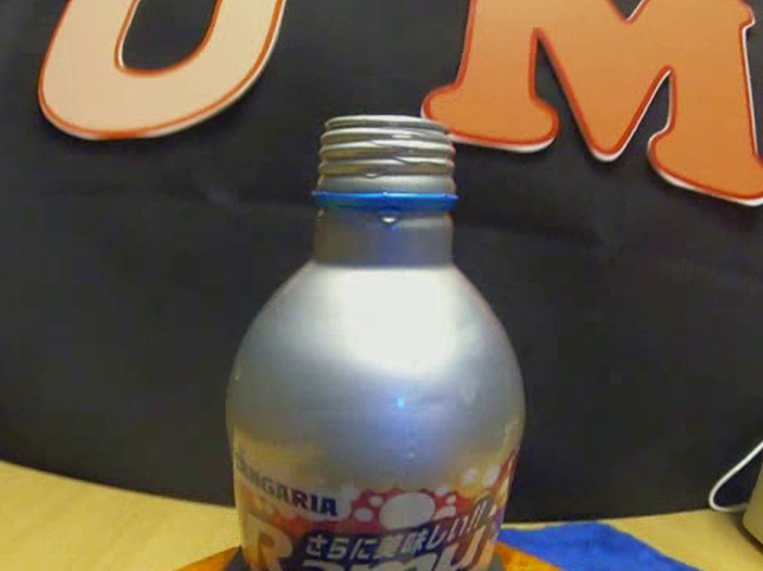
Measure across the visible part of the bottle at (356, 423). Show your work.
Real size ≈ 5.9 cm
Edge pixels: (227, 423), (522, 423)
Size in the image = 522 - 227 = 295 px
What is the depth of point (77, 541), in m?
0.330
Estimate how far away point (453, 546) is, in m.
0.096
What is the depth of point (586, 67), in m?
0.349
